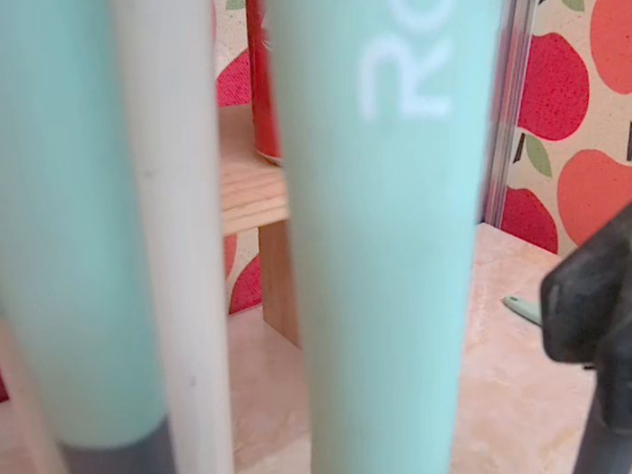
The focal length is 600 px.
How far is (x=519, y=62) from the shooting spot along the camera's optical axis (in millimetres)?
847

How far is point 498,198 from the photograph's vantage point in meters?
0.91

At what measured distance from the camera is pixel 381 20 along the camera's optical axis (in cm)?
4.3

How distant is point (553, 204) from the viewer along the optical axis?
848 millimetres

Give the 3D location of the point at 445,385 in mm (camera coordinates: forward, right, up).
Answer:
(53, 12, -13)

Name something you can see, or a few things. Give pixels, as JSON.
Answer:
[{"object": "cream pole", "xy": [162, 181]}]

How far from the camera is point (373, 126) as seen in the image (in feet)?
0.15

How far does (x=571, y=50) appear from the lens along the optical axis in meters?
0.79

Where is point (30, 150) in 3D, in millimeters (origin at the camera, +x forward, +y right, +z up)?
(52, -22, 6)

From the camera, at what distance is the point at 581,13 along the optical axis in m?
0.78

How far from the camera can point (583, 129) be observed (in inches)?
31.25
